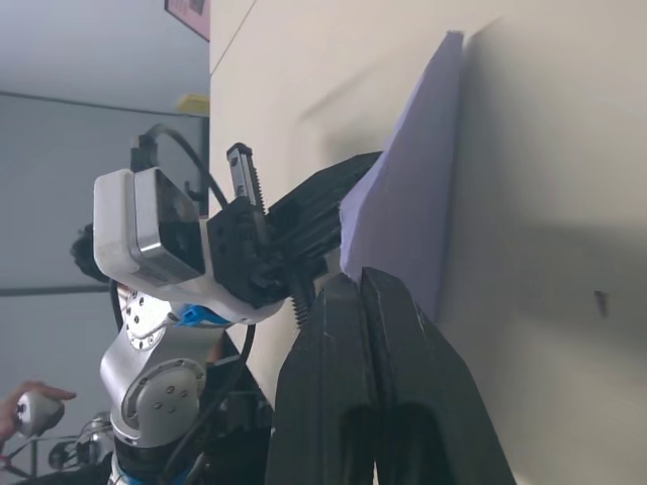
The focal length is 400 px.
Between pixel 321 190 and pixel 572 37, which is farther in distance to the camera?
pixel 321 190

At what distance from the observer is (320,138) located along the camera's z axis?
28.0cm

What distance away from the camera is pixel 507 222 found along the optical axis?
14.3cm

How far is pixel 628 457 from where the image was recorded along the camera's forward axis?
0.110 meters

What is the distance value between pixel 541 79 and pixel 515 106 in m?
0.012

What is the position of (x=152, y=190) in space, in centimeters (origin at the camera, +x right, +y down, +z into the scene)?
(-6.7, -1.9, 15.4)

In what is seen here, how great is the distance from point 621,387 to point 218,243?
0.530 ft

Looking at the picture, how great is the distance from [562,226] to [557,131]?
3.1 centimetres

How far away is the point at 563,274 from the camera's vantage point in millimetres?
126

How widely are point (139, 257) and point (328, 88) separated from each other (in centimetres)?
18.0

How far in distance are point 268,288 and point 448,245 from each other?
0.296 ft

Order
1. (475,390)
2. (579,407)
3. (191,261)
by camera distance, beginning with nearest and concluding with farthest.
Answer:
(475,390) → (579,407) → (191,261)

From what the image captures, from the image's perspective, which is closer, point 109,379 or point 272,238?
point 272,238

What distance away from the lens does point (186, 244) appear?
167 millimetres

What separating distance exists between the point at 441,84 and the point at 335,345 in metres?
0.121

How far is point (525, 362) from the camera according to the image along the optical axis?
0.452ft

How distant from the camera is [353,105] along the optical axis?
0.792 feet

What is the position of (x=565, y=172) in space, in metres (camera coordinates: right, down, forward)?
(0.078, -0.022, 0.126)

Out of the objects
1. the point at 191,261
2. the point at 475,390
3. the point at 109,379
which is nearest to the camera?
the point at 475,390

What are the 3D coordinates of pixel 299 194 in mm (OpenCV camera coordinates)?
(-11, -21, 184)

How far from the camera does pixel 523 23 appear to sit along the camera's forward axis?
14.0 centimetres

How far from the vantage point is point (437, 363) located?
65 mm

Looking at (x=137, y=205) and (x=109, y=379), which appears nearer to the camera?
(x=137, y=205)
